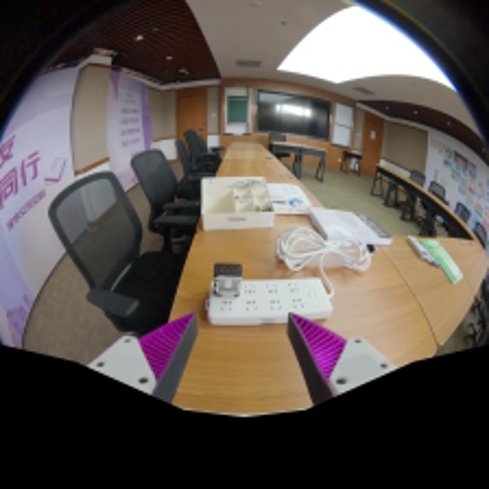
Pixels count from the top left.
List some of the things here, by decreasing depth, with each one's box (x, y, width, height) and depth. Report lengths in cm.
wooden door: [360, 111, 24, 64]; 451.5 cm
large black display screen: [258, 92, 72, 48]; 443.9 cm
wooden door: [177, 87, 30, 57]; 424.4 cm
black mesh office chair: [269, 131, 24, 28]; 420.8 cm
black mesh office chair: [196, 133, 29, 29]; 268.1 cm
purple and white banner: [107, 72, 46, 118]; 263.6 cm
black mesh office chair: [183, 129, 37, 43]; 230.1 cm
black mesh office chair: [175, 140, 41, 61]; 161.8 cm
black mesh office chair: [131, 148, 70, 103]; 89.5 cm
white storage box: [201, 177, 74, 54]; 61.5 cm
black mesh office chair: [48, 172, 138, 164]; 61.1 cm
coiled white cable: [275, 227, 96, 72]; 49.5 cm
white power strip: [207, 277, 125, 48]; 32.0 cm

